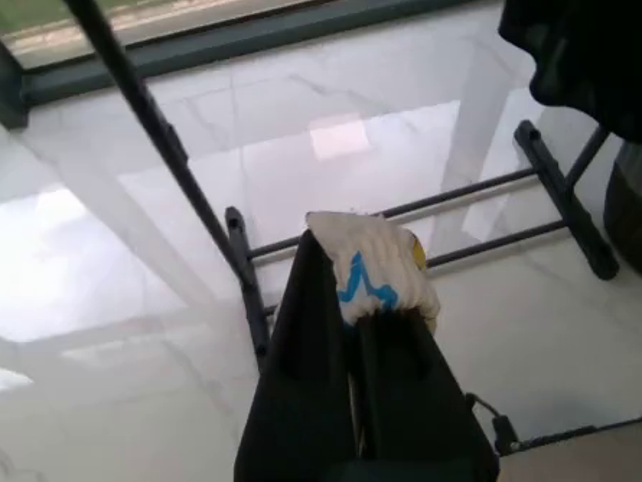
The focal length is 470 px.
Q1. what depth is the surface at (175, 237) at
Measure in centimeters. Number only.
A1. 117.1

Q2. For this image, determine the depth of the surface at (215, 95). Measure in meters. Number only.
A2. 1.436

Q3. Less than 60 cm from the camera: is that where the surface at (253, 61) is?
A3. No.

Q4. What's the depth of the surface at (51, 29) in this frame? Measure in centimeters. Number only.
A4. 135.4

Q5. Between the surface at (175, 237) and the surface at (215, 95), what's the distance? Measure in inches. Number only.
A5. 20.2

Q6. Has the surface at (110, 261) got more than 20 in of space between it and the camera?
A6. Yes.

